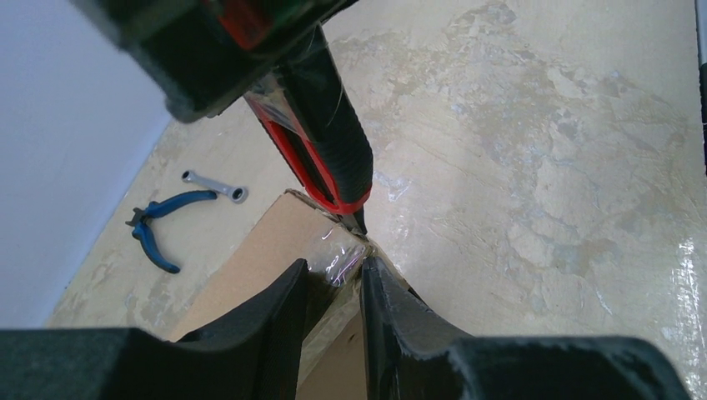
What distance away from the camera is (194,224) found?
469 mm

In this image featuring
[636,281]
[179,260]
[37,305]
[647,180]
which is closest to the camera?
[636,281]

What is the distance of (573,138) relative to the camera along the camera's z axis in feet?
1.076

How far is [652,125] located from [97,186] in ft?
2.366

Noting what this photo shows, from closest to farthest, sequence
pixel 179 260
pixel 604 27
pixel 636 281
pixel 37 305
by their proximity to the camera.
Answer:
pixel 636 281, pixel 604 27, pixel 179 260, pixel 37 305

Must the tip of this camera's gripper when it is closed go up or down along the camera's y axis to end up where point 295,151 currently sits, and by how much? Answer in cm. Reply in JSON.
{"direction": "up", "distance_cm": 4.1}

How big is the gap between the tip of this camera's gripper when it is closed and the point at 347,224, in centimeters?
1.7

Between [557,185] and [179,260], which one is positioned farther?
[179,260]

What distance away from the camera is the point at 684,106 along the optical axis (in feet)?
0.997

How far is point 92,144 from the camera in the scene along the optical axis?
55.6 centimetres

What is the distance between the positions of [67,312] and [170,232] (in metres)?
0.182

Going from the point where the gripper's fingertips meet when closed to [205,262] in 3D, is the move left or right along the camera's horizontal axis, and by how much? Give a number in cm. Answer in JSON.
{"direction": "left", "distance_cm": 17.7}

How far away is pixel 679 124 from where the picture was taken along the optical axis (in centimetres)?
29.8

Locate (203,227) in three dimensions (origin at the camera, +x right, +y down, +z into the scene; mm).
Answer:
(-201, 32, 459)

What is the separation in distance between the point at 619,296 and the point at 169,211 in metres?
0.516

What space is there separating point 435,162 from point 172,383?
1.159ft

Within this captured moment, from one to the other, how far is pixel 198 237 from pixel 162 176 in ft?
0.539

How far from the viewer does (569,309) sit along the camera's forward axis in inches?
10.46

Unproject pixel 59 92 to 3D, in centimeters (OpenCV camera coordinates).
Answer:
(-43.3, -16.0, 51.2)

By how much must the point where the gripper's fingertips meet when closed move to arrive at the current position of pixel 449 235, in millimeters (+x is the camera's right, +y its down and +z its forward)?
(91, 5, 181)

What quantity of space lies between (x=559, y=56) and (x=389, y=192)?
232mm

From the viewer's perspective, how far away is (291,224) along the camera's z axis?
6.58 inches

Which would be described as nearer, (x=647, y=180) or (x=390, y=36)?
(x=647, y=180)

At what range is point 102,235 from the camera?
0.536 meters

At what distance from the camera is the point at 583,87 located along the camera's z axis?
13.74 inches

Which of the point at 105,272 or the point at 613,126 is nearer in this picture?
the point at 613,126

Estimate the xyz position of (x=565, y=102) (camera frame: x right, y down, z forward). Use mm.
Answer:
(203, -99, 348)
